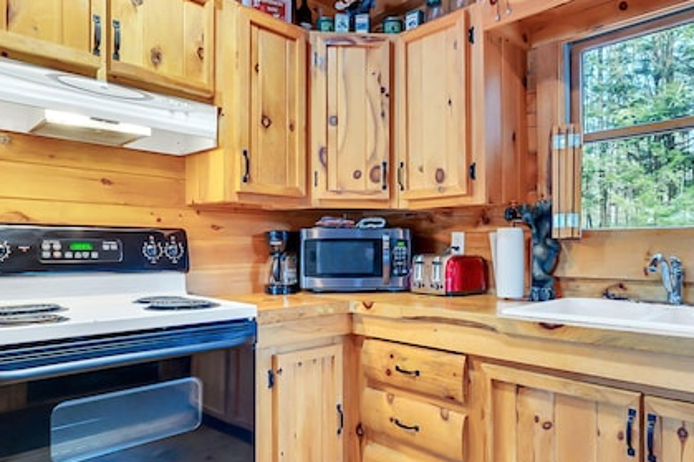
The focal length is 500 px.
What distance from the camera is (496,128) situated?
2033 mm

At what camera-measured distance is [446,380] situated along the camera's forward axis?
1.68 metres

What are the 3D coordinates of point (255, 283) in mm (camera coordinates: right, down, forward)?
(-421, 258, 2483)

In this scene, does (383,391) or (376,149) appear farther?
(376,149)

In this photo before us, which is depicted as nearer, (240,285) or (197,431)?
(197,431)

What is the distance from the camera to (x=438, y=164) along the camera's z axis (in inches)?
84.2

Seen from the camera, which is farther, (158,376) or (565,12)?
(565,12)

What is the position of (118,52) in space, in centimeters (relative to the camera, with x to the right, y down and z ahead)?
(-76, -60, 188)

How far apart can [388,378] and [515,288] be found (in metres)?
0.63

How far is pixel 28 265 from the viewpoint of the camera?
1873 mm

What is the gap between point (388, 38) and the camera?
7.66 feet

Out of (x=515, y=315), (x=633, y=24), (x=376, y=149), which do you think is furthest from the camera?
(x=376, y=149)

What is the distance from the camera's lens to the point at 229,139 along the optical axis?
211 cm

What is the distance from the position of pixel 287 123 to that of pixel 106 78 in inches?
27.0

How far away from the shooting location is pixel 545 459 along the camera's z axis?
1.42 meters

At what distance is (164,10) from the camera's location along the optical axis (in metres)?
2.00

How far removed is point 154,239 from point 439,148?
122 cm

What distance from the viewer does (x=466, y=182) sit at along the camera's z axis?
202 centimetres

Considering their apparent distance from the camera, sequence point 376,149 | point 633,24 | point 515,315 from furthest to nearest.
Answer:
point 376,149
point 633,24
point 515,315

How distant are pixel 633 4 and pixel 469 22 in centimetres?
62

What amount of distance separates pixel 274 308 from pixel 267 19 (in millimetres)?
1223

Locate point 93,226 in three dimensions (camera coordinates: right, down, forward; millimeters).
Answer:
(-937, -13, 2054)

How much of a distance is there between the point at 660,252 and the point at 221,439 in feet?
5.35
